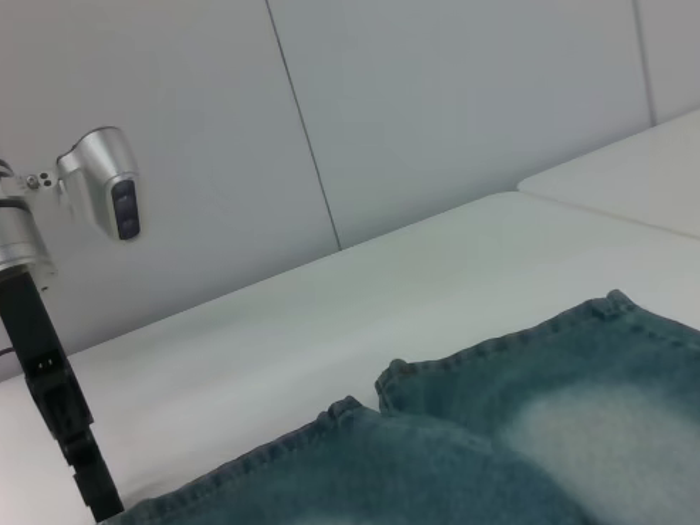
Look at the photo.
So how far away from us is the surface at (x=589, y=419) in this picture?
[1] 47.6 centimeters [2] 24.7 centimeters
1

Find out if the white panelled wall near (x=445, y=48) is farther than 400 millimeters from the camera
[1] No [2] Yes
2

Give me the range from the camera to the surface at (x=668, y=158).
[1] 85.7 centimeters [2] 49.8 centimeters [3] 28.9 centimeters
1

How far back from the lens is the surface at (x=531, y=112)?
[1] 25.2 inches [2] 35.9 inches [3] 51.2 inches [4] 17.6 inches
2

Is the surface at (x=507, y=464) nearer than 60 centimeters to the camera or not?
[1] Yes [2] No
1

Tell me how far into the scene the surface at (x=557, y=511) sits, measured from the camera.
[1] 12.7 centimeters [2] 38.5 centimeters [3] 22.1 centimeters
2

